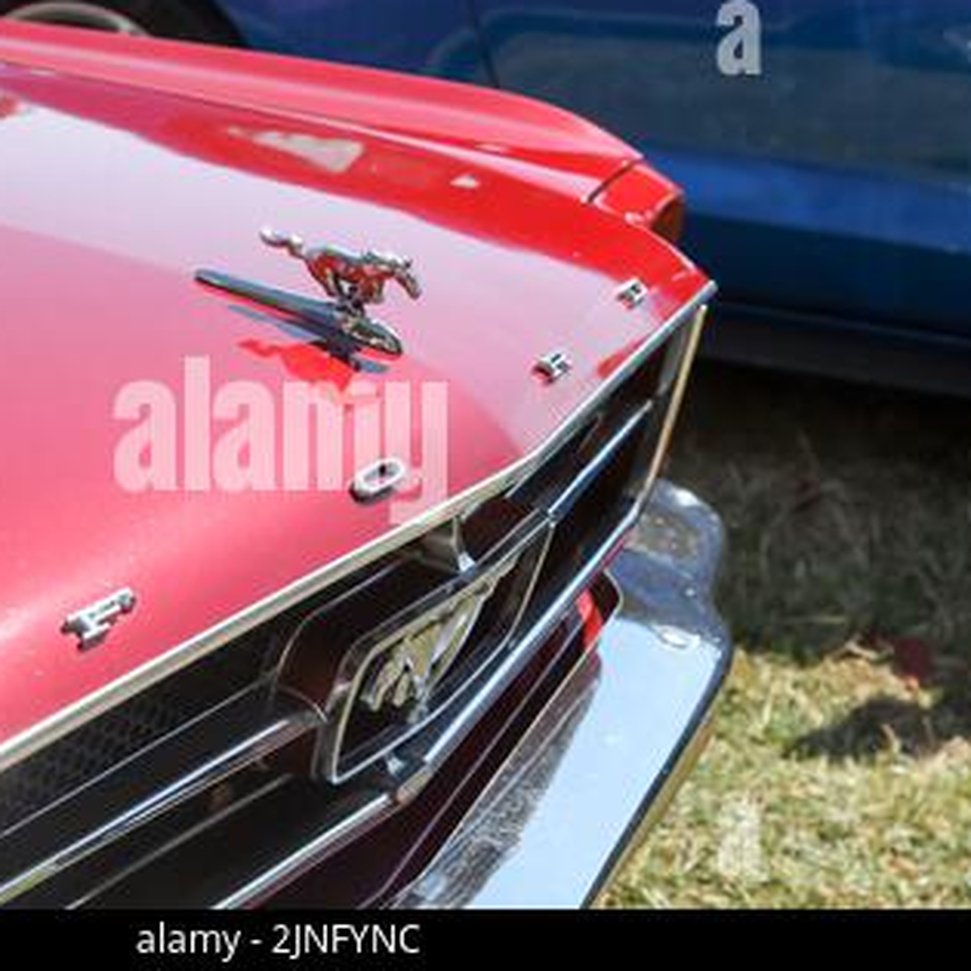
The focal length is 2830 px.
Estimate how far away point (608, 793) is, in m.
2.46
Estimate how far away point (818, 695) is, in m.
3.33
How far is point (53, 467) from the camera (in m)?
1.98
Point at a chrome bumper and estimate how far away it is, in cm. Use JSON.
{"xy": [602, 732], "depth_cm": 253.2}
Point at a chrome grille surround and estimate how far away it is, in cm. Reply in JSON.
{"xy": [275, 710], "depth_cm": 208.5}
